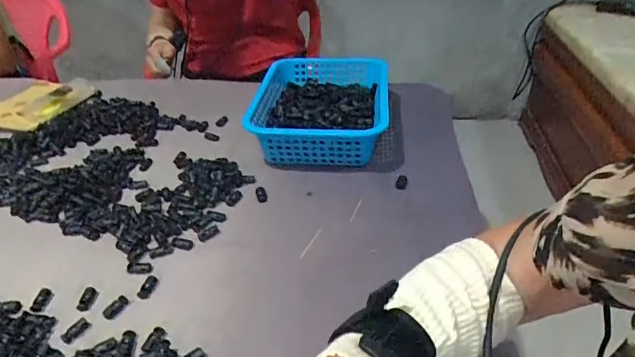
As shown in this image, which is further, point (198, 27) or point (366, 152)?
point (198, 27)

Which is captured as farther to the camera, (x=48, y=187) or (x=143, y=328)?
(x=48, y=187)

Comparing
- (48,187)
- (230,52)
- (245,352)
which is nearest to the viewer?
(245,352)

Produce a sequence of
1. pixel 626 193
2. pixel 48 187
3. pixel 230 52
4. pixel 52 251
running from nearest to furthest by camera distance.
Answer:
pixel 626 193 → pixel 52 251 → pixel 48 187 → pixel 230 52

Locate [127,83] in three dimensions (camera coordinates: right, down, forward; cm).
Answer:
(-44.4, -22.1, 104.1)

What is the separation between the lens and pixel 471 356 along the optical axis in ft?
0.907

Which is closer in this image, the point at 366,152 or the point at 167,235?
the point at 167,235

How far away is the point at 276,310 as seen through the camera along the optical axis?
49.4 centimetres

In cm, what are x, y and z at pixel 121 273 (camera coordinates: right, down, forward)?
(-23.3, 11.4, 53.2)

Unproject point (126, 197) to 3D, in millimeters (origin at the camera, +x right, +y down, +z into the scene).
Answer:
(-279, 28, 651)

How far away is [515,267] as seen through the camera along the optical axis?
279 mm

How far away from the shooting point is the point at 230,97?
3.261 ft

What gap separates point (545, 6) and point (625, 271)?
5.924 ft

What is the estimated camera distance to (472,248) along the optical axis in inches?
11.96

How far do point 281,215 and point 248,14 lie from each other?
68.7 centimetres

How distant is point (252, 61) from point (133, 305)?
742 millimetres

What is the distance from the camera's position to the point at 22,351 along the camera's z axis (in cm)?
43.7

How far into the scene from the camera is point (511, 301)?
0.934 feet

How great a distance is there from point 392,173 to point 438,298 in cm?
44.0

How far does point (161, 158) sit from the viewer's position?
2.428ft

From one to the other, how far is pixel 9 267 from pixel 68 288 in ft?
0.328

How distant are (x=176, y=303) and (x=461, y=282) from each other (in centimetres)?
32.9

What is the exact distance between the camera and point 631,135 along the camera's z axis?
4.211 ft
